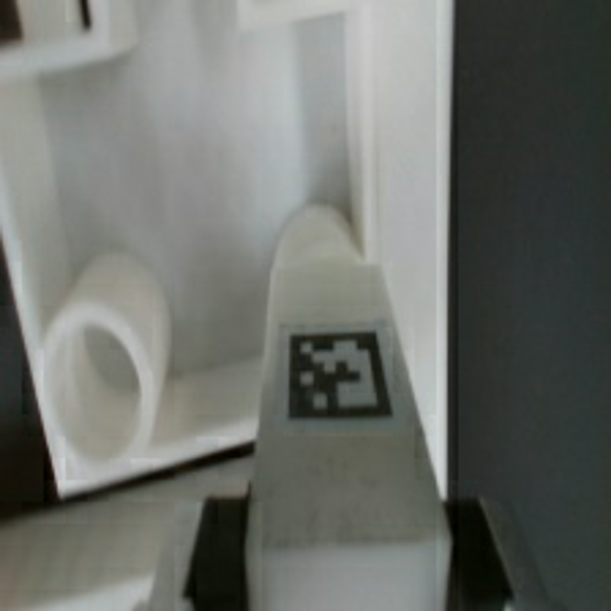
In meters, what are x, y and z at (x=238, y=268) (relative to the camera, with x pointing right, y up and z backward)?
(-0.025, 0.006, -0.153)

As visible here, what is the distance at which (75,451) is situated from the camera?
0.133 meters

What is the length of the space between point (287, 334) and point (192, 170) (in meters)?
0.071

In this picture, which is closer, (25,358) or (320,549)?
(320,549)

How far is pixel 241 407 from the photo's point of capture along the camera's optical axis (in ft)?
0.477

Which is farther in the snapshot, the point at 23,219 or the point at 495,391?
the point at 495,391

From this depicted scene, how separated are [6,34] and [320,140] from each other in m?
0.098

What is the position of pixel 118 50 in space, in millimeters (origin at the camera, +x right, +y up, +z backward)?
(-54, 40, -123)

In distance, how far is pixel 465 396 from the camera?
17.5 centimetres

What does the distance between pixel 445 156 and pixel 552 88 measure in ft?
0.189

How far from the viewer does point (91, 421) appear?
0.461 feet

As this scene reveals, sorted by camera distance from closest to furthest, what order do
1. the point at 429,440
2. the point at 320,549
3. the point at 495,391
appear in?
the point at 320,549, the point at 429,440, the point at 495,391

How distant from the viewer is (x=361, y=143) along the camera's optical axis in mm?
123

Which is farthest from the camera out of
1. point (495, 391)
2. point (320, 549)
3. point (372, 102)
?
point (495, 391)

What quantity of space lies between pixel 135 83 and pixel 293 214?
0.183ft

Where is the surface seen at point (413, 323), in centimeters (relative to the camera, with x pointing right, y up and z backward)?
(3.2, -0.4, -13.4)

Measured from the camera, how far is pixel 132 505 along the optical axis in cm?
15.9

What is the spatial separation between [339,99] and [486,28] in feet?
0.168

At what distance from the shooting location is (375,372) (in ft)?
0.276

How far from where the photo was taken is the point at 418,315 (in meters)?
0.133

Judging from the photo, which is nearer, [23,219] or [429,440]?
[23,219]

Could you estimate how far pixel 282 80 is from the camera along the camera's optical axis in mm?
141

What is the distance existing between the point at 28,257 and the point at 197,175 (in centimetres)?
5.1
